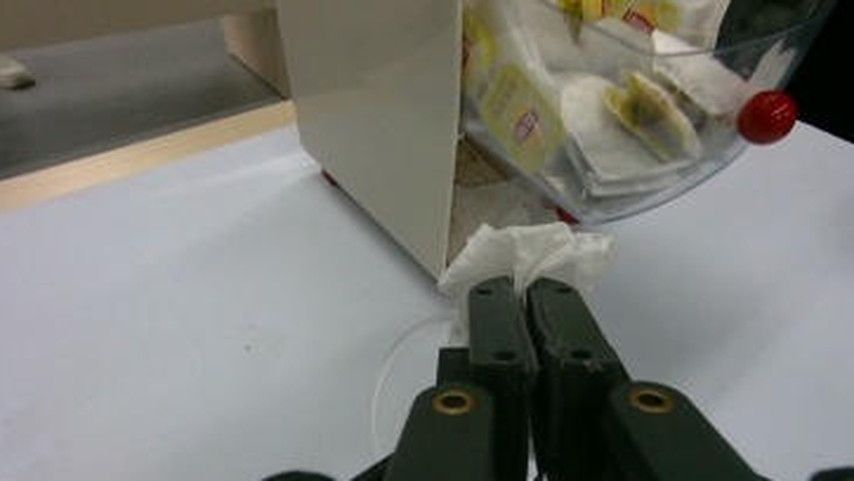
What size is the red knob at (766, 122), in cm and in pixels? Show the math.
True size ≈ 1.6 cm
Opposite edges: (766, 90), (766, 142)
Size in the image = 142 - 90 = 52 px
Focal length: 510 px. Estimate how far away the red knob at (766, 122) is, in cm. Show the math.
Depth = focal length · true size / size in the image = 510 · 1.6 / 52 = 15.7 cm
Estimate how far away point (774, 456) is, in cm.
23.1
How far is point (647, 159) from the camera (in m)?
0.170
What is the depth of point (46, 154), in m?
1.427
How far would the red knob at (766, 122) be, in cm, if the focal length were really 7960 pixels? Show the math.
Depth = focal length · true size / size in the image = 7960 · 1.6 / 52 = 244.9 cm
